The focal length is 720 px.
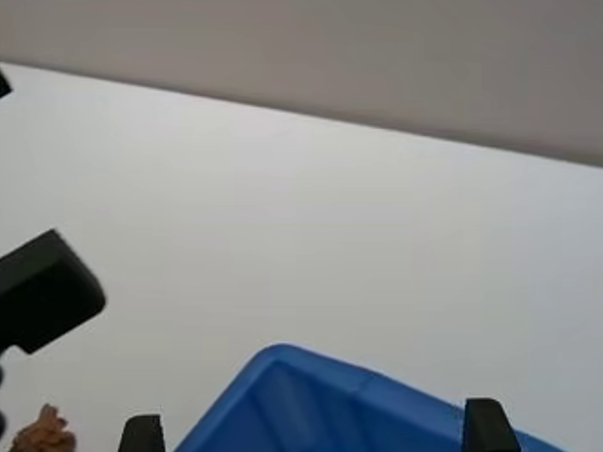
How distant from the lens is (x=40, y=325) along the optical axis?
0.129 meters

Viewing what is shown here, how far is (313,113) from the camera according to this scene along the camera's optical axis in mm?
605

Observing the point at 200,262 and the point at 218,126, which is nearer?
the point at 200,262

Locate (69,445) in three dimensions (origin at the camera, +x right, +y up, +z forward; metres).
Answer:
(-0.109, -0.104, 0.331)

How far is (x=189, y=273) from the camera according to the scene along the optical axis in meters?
0.498

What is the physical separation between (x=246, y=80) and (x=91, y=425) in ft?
1.090

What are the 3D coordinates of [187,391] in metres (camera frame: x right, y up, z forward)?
(-0.067, -0.098, 0.422)

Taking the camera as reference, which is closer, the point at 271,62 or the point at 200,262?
the point at 200,262

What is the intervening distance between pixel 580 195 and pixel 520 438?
24.0cm

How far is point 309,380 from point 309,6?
0.322 m

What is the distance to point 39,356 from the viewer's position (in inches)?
18.83

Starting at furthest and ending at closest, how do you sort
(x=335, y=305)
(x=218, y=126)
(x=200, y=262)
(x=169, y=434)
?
(x=218, y=126)
(x=200, y=262)
(x=335, y=305)
(x=169, y=434)

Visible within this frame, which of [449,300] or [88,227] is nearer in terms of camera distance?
[449,300]

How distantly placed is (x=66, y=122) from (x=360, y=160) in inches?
13.05

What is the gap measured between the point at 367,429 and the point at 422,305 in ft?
0.409

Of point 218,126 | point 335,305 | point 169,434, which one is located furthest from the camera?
point 218,126

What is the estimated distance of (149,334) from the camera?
0.464m

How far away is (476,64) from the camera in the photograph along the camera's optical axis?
485mm

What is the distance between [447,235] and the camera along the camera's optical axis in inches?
17.93

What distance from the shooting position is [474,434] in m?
0.166

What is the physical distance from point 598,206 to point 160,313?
28.7cm

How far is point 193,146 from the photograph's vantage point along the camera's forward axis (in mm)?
614

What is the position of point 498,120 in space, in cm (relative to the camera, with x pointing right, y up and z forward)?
(13.8, 7.3, 50.4)
